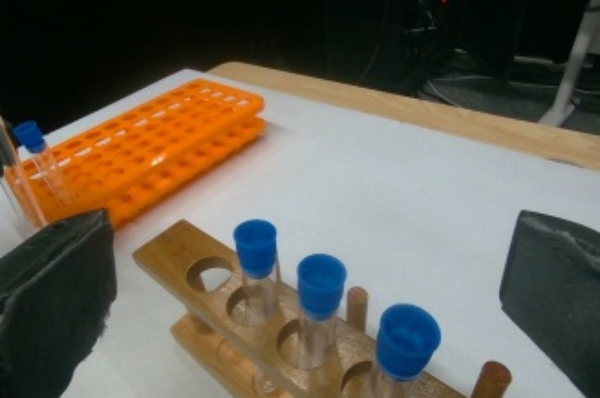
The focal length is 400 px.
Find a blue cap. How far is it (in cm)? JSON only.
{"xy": [322, 271], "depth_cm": 13.4}
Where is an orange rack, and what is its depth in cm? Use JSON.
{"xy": [136, 156], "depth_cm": 37.0}
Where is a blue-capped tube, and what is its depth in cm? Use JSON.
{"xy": [408, 335], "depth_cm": 11.5}
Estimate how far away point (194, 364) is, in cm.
24.9
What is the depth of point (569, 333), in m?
0.07
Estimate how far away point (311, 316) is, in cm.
13.5
